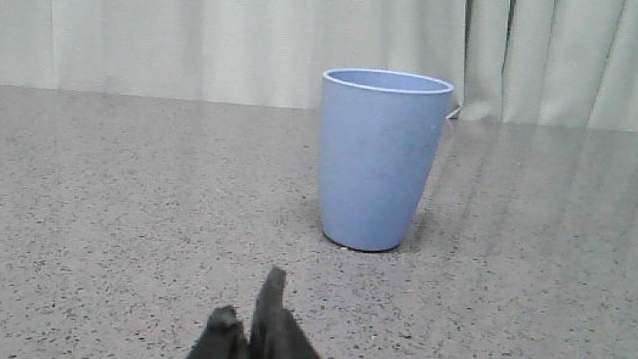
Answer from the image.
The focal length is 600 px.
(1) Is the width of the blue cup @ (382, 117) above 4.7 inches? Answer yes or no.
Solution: No
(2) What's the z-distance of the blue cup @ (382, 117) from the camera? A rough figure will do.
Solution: About 13 inches
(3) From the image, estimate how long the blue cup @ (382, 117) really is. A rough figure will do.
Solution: About 5 inches
